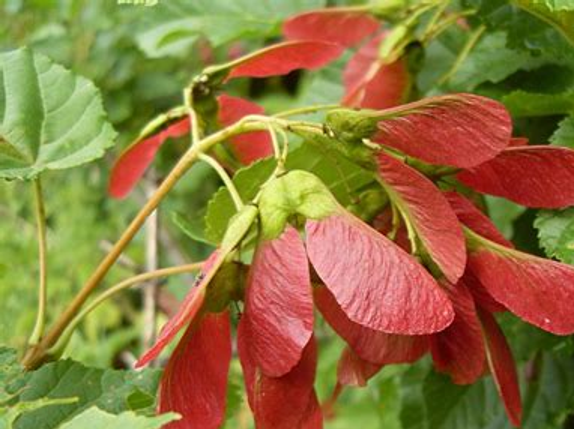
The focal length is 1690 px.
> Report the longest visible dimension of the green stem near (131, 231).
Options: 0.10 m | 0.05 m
0.05 m
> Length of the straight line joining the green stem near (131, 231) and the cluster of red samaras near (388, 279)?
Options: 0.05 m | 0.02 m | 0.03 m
0.05 m
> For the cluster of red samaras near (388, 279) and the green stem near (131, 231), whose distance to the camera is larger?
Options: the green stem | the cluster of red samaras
the green stem
